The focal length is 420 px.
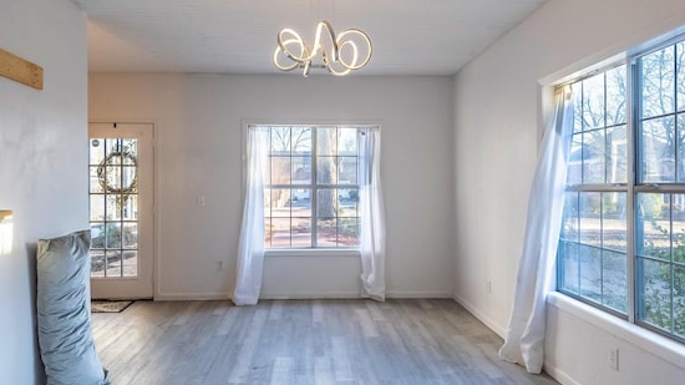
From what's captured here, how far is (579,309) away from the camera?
267cm

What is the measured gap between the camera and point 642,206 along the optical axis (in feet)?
7.64

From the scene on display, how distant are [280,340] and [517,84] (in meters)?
2.85

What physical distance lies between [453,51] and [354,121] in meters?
1.35

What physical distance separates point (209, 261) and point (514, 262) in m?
3.19

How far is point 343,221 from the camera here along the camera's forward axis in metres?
5.12

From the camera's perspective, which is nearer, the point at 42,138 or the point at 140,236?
the point at 42,138

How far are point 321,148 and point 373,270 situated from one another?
1552 millimetres

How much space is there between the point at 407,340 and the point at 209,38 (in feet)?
10.2

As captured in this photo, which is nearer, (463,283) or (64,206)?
(64,206)

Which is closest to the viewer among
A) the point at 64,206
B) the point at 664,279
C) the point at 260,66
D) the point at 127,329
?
the point at 664,279

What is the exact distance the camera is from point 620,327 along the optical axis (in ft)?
7.65

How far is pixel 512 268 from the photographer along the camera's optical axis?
3.56 m

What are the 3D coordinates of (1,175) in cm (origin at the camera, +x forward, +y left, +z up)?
(217, 181, 9)

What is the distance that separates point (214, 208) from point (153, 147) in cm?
97

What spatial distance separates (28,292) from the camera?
7.78 feet

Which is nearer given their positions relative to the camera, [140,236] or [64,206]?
[64,206]

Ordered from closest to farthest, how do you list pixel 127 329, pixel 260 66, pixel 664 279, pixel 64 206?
1. pixel 664 279
2. pixel 64 206
3. pixel 127 329
4. pixel 260 66

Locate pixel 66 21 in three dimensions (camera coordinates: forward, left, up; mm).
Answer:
(2785, 1874, 1159)

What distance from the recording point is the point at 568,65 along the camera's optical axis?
273 cm

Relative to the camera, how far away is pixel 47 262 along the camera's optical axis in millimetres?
2372

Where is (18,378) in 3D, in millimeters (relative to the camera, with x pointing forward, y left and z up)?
(2287, 1803, -1031)

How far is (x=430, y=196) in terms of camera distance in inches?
198
